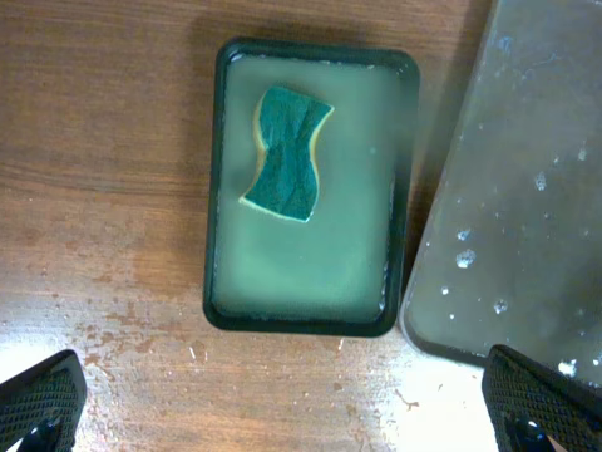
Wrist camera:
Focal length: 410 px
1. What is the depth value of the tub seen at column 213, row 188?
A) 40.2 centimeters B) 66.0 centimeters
A
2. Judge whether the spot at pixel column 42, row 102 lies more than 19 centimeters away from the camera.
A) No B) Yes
B
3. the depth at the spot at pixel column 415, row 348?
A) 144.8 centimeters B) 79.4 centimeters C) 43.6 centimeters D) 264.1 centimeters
C
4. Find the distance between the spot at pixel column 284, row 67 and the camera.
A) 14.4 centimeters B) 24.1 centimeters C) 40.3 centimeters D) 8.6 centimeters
C
